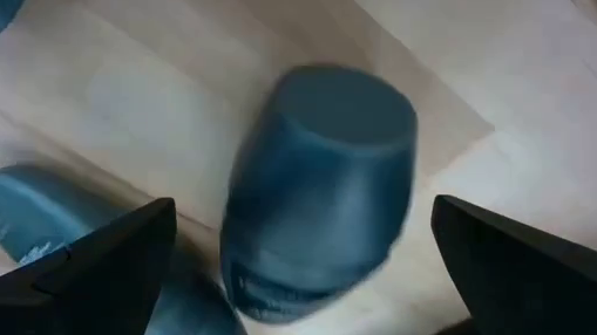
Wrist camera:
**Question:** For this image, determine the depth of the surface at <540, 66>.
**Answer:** Approximately 10.0 cm

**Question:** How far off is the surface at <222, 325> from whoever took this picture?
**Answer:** Approximately 14.0 cm

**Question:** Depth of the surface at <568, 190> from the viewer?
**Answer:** Approximately 12.8 cm

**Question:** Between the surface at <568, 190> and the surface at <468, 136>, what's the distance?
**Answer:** Approximately 4.3 cm

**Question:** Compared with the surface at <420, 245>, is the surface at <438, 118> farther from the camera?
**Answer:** No

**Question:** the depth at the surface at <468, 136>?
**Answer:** Approximately 11.4 cm

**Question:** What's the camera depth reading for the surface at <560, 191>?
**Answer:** Approximately 12.8 cm

